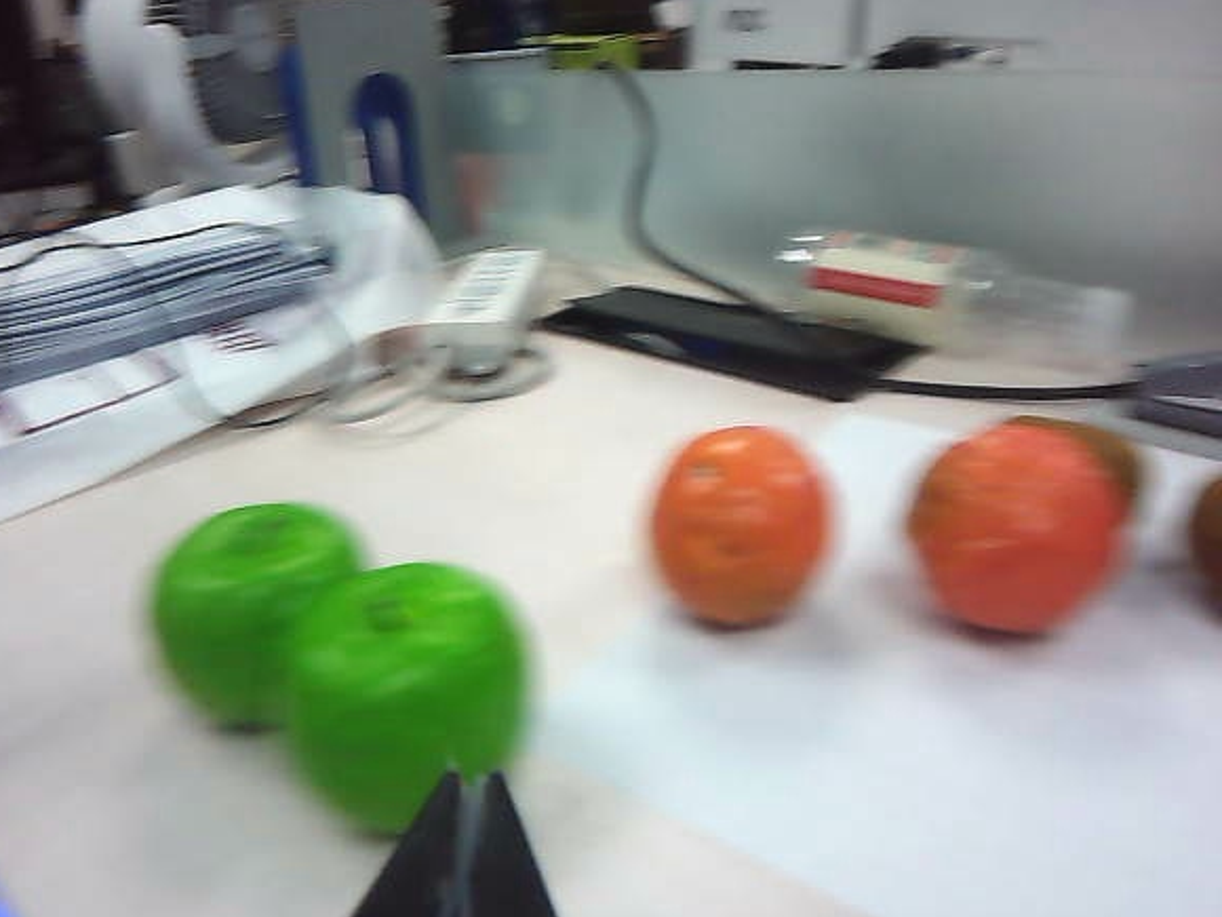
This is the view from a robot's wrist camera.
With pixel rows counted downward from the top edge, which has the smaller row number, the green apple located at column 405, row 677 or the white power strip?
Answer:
the white power strip
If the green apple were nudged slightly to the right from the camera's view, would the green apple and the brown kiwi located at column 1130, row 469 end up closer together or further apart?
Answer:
closer together
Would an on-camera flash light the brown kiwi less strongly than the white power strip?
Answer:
no
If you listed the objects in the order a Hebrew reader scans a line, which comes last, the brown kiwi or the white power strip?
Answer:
the white power strip
